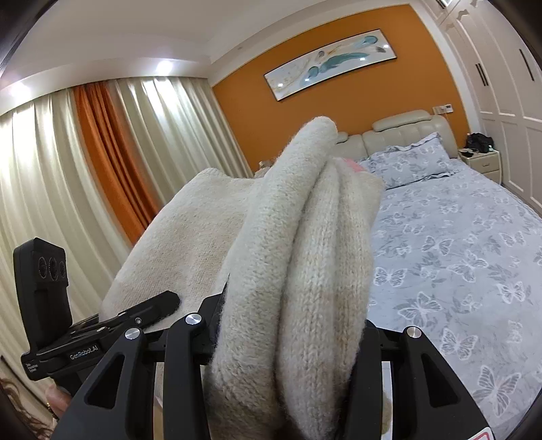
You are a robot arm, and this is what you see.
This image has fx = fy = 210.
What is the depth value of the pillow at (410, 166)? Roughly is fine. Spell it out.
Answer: one thousand two hundred sixty-eight millimetres
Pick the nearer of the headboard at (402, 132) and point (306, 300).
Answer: point (306, 300)
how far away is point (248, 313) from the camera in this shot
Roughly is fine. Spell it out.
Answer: seventy-two millimetres
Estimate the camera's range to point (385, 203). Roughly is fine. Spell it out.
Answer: one thousand one hundred eighty-two millimetres
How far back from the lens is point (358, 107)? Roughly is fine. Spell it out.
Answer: one thousand seven hundred forty-four millimetres
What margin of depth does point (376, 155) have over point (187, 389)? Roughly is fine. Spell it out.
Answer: one thousand four hundred sixty-six millimetres
